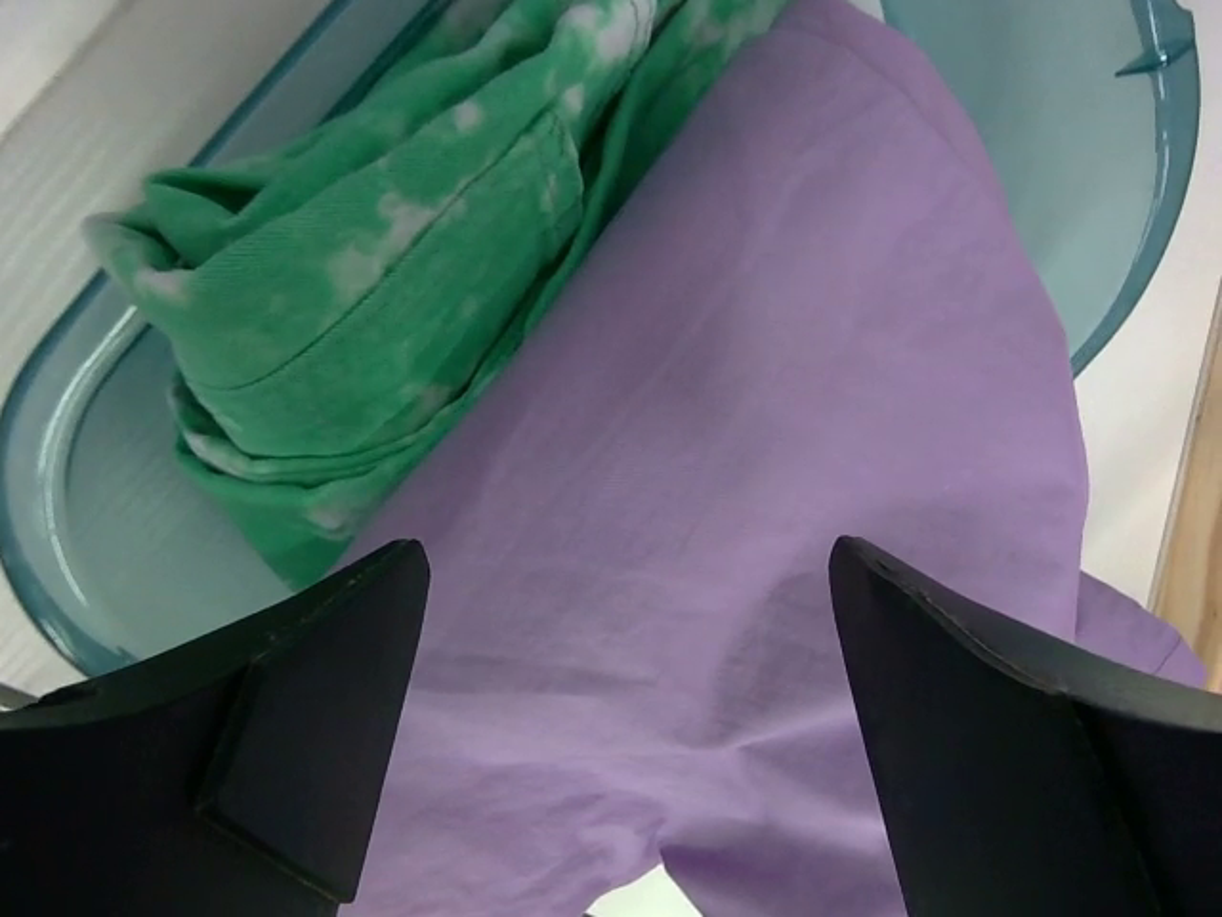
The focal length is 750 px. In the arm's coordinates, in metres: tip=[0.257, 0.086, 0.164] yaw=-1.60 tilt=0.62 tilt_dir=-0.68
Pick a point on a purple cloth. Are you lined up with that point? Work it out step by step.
Purple cloth: at (804, 348)
Going straight down, the gripper lands at: (590, 514)
Gap right in the picture ≈ 0.053 m
Gap up in the picture ≈ 0.033 m
Picture right, in the arm's axes = (cos(yaw), sin(yaw)) = (cos(-1.60), sin(-1.60)) = (-0.029, -1.000)
Picture up, in the arm's axes = (-sin(yaw), cos(yaw)) = (1.000, -0.029)
Move = gap right × picture right + gap up × picture up = 0.053 × (-0.029, -1.000) + 0.033 × (1.000, -0.029) = (0.031, -0.054) m
Goal = tip + move = (0.257, 0.086) + (0.031, -0.054) = (0.288, 0.032) m
Distance to move = √(0.031² + (-0.054)²) = 0.062 m
Lined up (within 0.02 m)? 0.062 ≥ 0.02, so no
